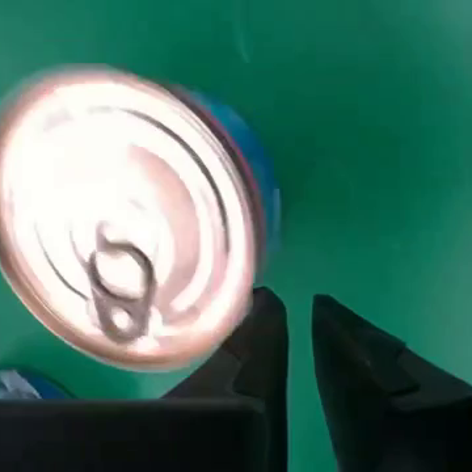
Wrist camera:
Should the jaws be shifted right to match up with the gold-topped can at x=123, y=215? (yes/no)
no

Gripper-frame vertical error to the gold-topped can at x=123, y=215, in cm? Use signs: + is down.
-2.1

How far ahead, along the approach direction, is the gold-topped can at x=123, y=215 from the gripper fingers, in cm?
1.5

